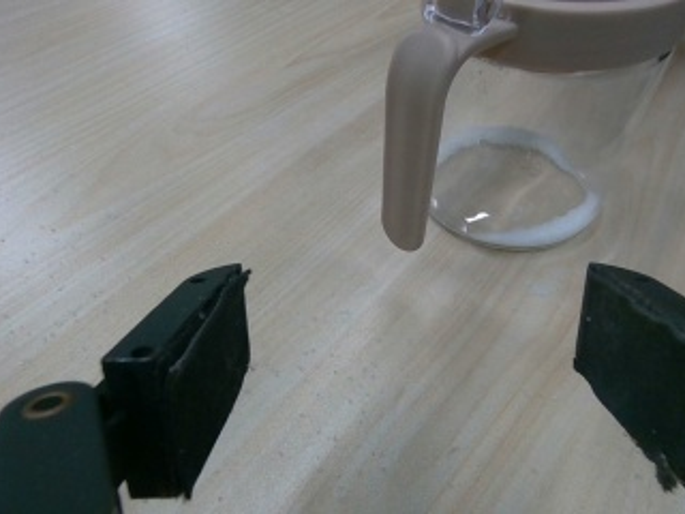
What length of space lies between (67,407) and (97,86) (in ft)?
0.902

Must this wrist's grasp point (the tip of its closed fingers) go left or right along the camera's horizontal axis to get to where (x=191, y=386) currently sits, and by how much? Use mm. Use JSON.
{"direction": "left", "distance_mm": 41}

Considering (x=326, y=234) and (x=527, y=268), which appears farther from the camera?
(x=326, y=234)

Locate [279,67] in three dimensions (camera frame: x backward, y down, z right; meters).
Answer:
(-0.289, -0.117, -0.038)

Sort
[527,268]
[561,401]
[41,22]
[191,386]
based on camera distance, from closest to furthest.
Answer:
[191,386] < [561,401] < [527,268] < [41,22]

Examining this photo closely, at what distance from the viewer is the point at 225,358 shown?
8.8 cm

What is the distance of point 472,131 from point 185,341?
0.401 ft

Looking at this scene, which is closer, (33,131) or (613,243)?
(613,243)

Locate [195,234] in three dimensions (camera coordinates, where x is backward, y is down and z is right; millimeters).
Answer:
(-202, -9, -62)

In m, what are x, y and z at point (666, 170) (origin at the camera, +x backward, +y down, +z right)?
(-0.205, -0.040, 0.151)

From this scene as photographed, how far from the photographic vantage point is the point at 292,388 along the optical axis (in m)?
0.154

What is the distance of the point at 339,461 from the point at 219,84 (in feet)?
0.745

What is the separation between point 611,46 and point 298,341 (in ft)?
0.426

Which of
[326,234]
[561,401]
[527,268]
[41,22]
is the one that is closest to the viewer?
[561,401]

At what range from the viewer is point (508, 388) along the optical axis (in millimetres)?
147

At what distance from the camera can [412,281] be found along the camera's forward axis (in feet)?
0.582

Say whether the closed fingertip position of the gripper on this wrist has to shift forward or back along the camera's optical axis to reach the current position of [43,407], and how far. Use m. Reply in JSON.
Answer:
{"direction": "back", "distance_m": 0.046}

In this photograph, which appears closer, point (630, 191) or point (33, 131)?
point (630, 191)

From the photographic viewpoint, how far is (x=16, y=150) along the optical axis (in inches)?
9.79

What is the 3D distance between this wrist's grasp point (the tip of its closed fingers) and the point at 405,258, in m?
0.073

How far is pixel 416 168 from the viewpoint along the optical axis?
13.3cm

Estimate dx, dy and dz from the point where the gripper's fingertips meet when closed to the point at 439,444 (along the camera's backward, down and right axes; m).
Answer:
(-0.026, 0.049, 0.011)

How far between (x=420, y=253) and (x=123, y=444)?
136mm

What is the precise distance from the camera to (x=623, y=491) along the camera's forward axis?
0.409ft

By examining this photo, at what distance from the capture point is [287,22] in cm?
32.9

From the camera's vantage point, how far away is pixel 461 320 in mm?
165

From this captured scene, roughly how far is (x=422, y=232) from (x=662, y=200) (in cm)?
12.3
